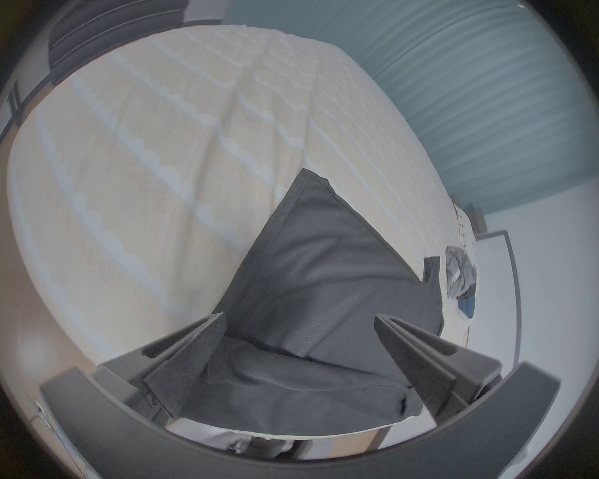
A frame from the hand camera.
Question: At what distance from the camera does the surface at (338, 207) appear (centimetres)? A rough figure will do.
Answer: approx. 21 centimetres

Question: How far away does the surface at (359, 242) sit from the point where this was shot (centimetres)? A rough figure will do.
Answer: approx. 22 centimetres

Question: How much distance lies between the surface at (370, 354) and the surface at (390, 309), point to point (centimetres)? A rough figure will do.
Answer: approx. 8 centimetres

Question: Of the surface at (164, 278) and the surface at (390, 309), which is a longer way from the camera?
Answer: the surface at (390, 309)

Question: Please tell me whether the surface at (192, 312) or the surface at (300, 212) is farther from the camera.
Answer: the surface at (300, 212)

Question: I'd like the distance from the camera to the surface at (370, 354). Measure in centimetres. A rough figure will do.
Answer: approx. 20 centimetres

